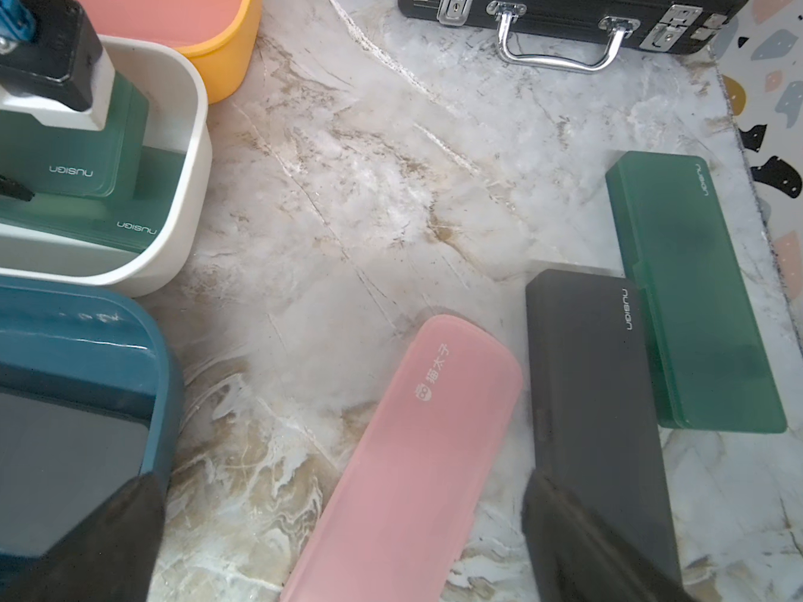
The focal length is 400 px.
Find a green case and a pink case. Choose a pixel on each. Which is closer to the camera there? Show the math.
Green case: at (712, 379), depth: about 26.5 cm
Pink case: at (395, 525), depth: about 23.2 cm
Comparison: 23.2 < 26.5
Answer: pink case
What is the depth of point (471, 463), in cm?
24.6
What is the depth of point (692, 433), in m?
0.28
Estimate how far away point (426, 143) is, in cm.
34.3
